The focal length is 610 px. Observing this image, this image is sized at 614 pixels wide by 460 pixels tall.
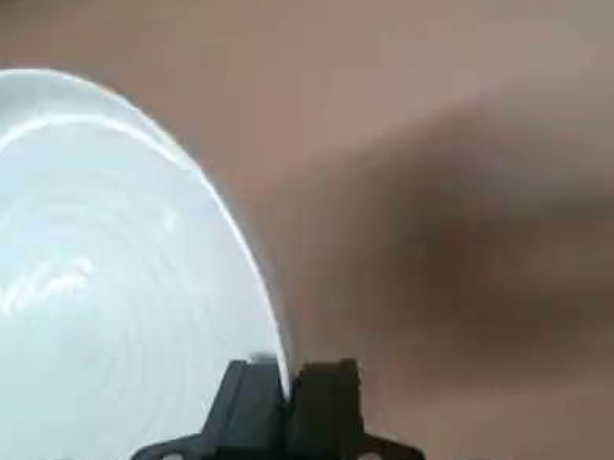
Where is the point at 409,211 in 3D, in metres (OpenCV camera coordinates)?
(0.077, -0.014, 0.454)

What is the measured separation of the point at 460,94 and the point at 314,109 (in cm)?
11.5

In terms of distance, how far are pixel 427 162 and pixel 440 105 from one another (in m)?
0.042

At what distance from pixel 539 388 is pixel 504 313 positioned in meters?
0.059

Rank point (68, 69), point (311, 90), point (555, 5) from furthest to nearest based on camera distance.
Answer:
point (68, 69) → point (311, 90) → point (555, 5)

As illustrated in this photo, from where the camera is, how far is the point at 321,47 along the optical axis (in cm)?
46.5

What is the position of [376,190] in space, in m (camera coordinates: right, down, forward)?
(0.053, -0.030, 0.463)

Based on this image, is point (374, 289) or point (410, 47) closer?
point (410, 47)

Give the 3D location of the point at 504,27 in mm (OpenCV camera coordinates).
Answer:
(135, -139, 403)

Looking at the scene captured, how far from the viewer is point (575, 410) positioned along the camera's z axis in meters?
0.423

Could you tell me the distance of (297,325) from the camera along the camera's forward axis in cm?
51.1

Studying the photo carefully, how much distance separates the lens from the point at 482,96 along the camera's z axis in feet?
1.369

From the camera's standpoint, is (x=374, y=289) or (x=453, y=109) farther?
(x=374, y=289)

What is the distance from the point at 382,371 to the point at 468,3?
11.16 inches

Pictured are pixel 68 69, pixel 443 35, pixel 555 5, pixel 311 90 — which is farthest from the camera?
pixel 68 69

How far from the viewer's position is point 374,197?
0.464m

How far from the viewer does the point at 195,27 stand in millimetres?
511

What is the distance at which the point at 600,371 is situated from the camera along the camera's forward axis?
412 millimetres

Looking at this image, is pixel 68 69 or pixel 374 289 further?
pixel 68 69

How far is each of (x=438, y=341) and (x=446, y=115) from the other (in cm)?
16.9

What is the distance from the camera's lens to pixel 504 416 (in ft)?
1.463

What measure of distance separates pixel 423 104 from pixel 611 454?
0.278 meters

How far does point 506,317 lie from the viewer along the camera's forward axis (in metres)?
0.435
